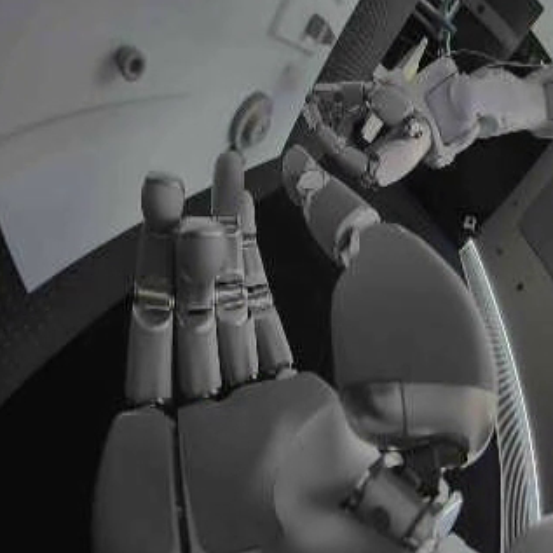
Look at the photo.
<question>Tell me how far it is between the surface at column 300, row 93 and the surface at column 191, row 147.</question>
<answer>about 7.7 inches</answer>
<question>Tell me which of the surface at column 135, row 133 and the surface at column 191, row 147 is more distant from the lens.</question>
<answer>the surface at column 191, row 147</answer>
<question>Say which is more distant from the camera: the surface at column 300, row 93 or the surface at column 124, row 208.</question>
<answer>the surface at column 300, row 93</answer>
